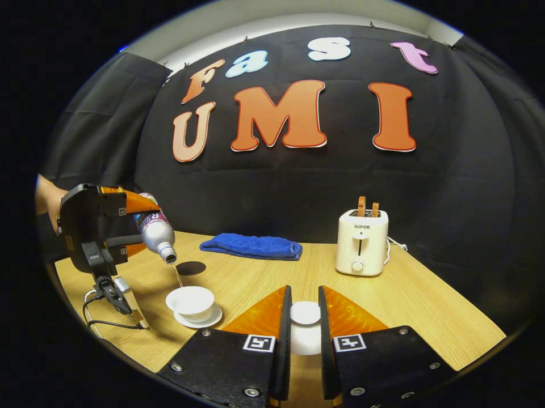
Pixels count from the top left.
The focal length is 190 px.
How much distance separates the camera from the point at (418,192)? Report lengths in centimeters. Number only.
44.1

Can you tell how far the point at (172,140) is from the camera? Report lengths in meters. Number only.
0.811

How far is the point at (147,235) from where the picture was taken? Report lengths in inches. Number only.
10.6

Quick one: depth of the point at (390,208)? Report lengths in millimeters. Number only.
501

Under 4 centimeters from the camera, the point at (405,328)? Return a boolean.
False

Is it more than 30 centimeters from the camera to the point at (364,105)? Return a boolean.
True

